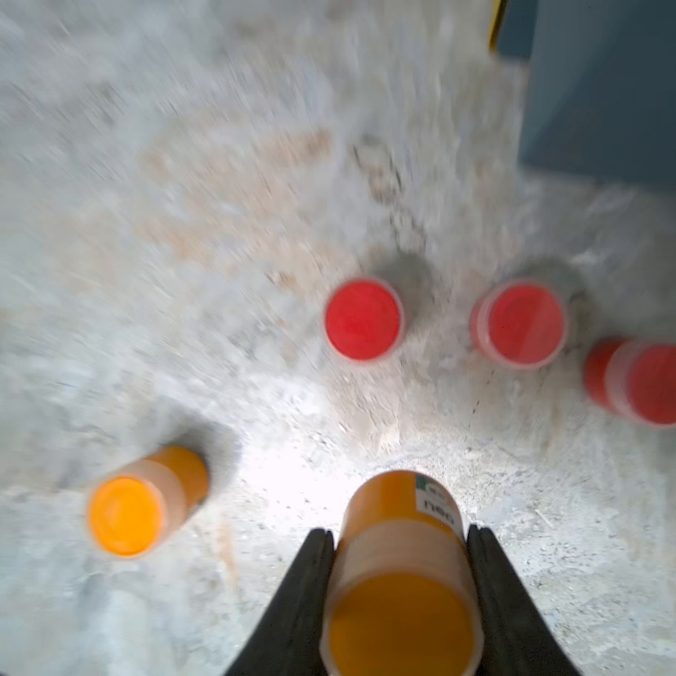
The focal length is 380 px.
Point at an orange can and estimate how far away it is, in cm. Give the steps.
Pixel: (146, 496)
Opposite edges: (122, 467), (172, 532)
Size in pixels = √((172 - 122)² + (532 - 467)²) = 82 px
Actual size ≈ 3.1 cm
Distance from the camera = focal length × actual size / size in pixels = 380 × 3.1 / 82 = 14.4 cm
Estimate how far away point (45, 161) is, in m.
0.18
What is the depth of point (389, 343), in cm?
14.7
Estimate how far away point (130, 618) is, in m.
0.18
